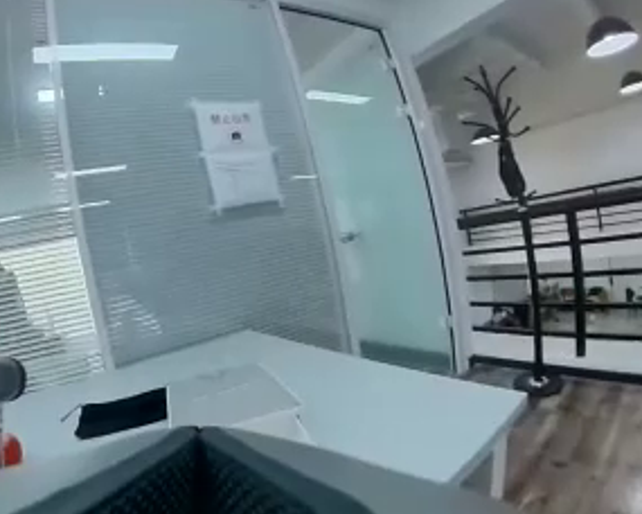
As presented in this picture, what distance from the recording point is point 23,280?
793mm

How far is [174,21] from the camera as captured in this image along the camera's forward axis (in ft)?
3.886

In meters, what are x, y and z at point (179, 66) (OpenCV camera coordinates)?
(-0.530, -0.785, 1.184)

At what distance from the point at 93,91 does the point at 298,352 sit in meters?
1.146

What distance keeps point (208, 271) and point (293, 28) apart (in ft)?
4.550

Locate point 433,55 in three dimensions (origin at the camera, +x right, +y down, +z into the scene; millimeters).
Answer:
(827, -1336, 2202)

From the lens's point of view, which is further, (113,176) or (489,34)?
(489,34)

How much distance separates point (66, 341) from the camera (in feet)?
2.856

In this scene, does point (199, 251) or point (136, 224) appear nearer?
point (136, 224)

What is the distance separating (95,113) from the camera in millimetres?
967

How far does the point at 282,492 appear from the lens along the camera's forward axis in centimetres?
7.2

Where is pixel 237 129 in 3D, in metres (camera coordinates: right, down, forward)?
(-0.322, -0.529, 1.326)

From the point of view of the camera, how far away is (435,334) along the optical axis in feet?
7.206

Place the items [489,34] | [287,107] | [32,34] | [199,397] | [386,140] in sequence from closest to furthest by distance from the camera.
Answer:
1. [199,397]
2. [32,34]
3. [287,107]
4. [386,140]
5. [489,34]

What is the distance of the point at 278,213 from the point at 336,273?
1.325 feet

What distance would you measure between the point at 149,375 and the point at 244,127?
103.4 centimetres

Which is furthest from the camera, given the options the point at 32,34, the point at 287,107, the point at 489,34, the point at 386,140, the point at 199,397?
the point at 489,34

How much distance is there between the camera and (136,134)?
1.062 metres

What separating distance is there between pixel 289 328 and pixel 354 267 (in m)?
0.480

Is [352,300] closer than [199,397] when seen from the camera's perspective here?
No

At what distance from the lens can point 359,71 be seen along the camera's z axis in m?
1.956

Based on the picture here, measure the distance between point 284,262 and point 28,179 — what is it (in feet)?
3.415

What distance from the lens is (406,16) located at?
2119 mm
